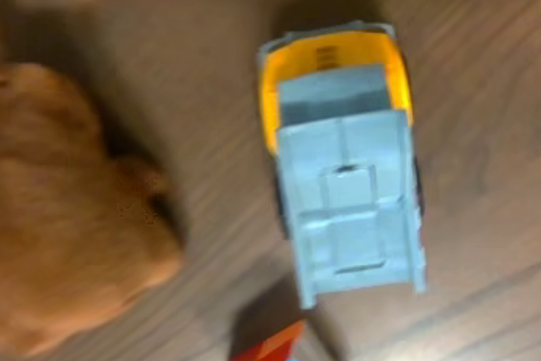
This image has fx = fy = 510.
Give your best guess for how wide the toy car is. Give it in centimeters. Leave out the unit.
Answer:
4.6
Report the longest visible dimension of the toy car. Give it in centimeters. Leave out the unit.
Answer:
9.7
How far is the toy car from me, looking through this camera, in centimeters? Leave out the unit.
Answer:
17.1
